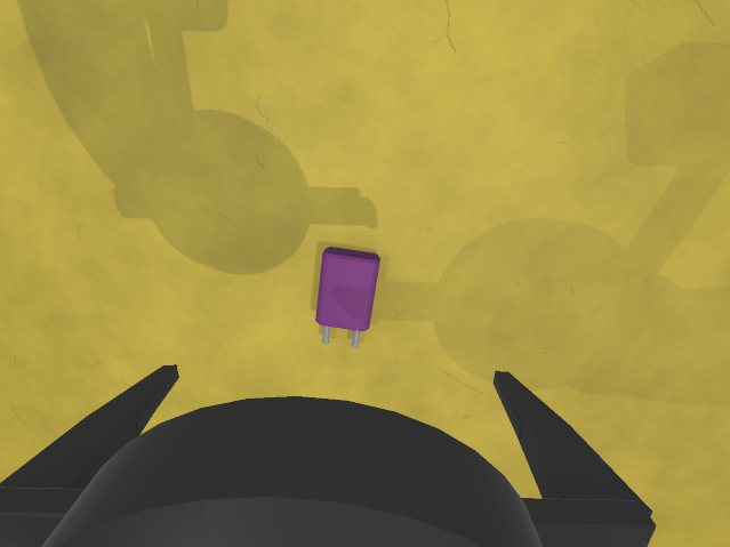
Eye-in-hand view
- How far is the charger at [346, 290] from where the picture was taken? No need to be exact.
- 23cm
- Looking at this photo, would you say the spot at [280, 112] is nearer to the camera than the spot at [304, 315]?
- yes
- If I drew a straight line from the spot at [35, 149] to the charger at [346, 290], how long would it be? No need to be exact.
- 20cm
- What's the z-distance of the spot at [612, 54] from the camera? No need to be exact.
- 19cm
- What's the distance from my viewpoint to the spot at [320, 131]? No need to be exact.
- 21cm
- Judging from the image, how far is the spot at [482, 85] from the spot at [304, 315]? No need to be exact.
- 17cm
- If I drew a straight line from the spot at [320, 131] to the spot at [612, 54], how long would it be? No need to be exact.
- 15cm
